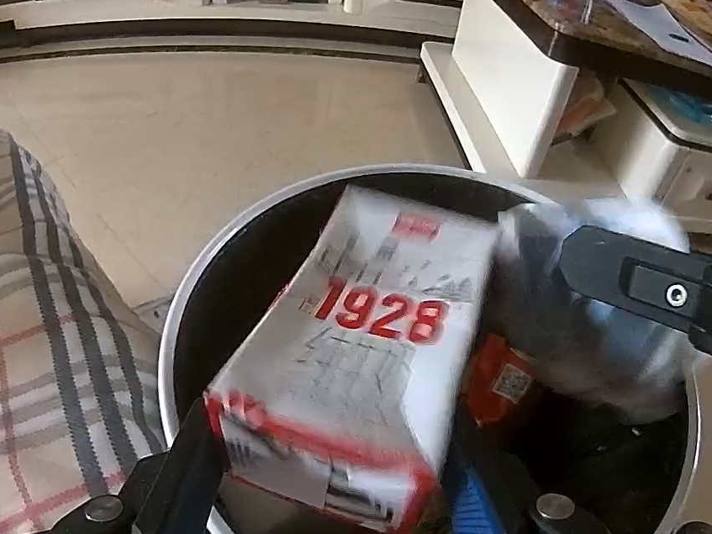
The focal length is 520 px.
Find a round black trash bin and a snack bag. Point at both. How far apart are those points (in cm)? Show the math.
Round black trash bin: at (234, 279), depth ≈ 19.8 cm
Snack bag: at (332, 408), depth ≈ 9.5 cm
Difference across the image ≈ 4.4 cm
Depth difference = 19.8 − 9.5 = 10.3 cm
Straight-line distance = √(difference across the image² + depth difference²) = √(4.4² + 10.3²) = 11.2 cm
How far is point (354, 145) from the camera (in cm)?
111.6
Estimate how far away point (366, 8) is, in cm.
132.5
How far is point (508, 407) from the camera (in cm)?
22.8
